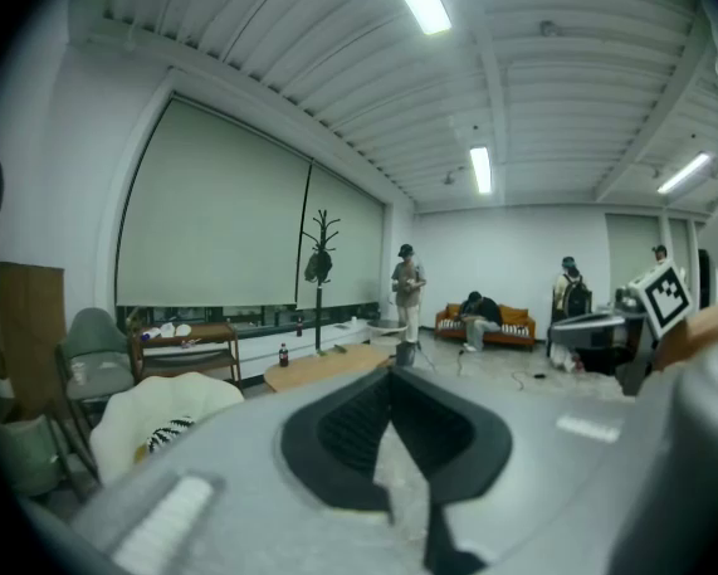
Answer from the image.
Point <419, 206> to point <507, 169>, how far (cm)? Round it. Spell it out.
two hundred nine centimetres

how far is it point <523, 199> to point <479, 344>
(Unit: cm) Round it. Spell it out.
two hundred eighty-nine centimetres

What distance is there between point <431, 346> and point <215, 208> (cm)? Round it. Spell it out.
three hundred forty-one centimetres

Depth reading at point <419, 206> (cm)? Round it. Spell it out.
three hundred ninety-seven centimetres

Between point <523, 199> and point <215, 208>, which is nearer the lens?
point <215, 208>

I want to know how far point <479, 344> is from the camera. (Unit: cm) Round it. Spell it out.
two hundred fifty-nine centimetres

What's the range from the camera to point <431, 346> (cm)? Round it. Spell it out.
two hundred ninety-nine centimetres

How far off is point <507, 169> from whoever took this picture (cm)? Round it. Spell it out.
two hundred nine centimetres

